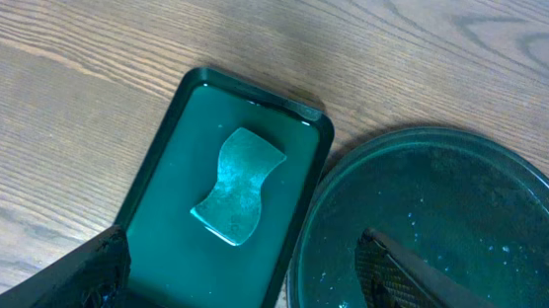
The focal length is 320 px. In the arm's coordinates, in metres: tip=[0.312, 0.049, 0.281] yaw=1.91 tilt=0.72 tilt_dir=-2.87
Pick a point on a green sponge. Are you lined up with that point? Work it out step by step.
Green sponge: pixel (228, 210)
Going straight down, the gripper lands at: (228, 224)
Offset right in the image: about 0.001 m
Offset up in the image: about 0.015 m
Image right, in the arm's axes = (cos(yaw), sin(yaw)) = (cos(1.91), sin(1.91)) = (-0.333, 0.943)
Image up, in the arm's axes = (-sin(yaw), cos(yaw)) = (-0.943, -0.333)
Move = offset right * image right + offset up * image up = 0.001 * (-0.333, 0.943) + 0.015 * (-0.943, -0.333) = (-0.014, -0.004) m
New position = tip + move = (0.312, 0.049) + (-0.014, -0.004) = (0.298, 0.045) m
Distance to move = sqrt((-0.014)^2 + (-0.004)^2) = 0.015 m
Lined up (within 0.02 m)? 0.015 < 0.02, so yes
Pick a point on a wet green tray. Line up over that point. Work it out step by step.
Wet green tray: pixel (194, 271)
Going straight down, the gripper lands at: (228, 224)
Offset right in the image: about -0.036 m
Offset up in the image: about -0.052 m
Image right, in the arm's axes = (cos(yaw), sin(yaw)) = (cos(1.91), sin(1.91)) = (-0.333, 0.943)
Image up, in the arm's axes = (-sin(yaw), cos(yaw)) = (-0.943, -0.333)
Move = offset right * image right + offset up * image up = -0.036 * (-0.333, 0.943) + (-0.052) * (-0.943, -0.333) = (0.061, -0.017) m
New position = tip + move = (0.312, 0.049) + (0.061, -0.017) = (0.373, 0.032) m
Distance to move = sqrt(0.061^2 + (-0.017)^2) = 0.063 m
Already lined up (within 0.02 m)? 0.063 >= 0.02, so no
